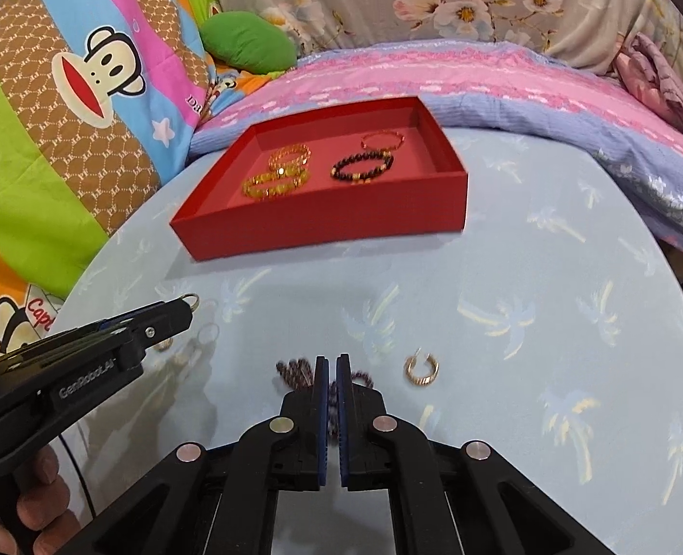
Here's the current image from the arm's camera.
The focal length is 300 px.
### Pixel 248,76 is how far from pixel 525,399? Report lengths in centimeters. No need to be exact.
Estimated: 94cm.

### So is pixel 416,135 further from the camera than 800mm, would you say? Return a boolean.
False

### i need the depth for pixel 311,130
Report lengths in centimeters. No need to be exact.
Depth: 39cm.

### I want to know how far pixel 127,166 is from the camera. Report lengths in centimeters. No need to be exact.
That's 36cm.

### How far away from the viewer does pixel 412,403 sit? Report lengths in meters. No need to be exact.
0.14m from the camera.

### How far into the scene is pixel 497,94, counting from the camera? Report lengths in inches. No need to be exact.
About 15in from the camera.

